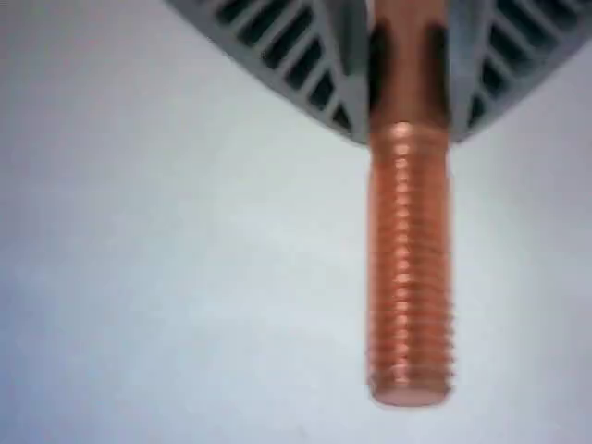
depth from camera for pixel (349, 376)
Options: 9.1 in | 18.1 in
9.1 in

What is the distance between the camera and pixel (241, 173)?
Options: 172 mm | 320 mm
172 mm

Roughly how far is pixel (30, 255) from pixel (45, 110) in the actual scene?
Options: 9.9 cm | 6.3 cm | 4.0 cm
6.3 cm

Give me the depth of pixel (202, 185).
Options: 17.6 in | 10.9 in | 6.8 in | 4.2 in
6.8 in

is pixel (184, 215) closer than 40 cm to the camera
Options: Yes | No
Yes

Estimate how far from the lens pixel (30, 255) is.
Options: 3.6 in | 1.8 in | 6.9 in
6.9 in

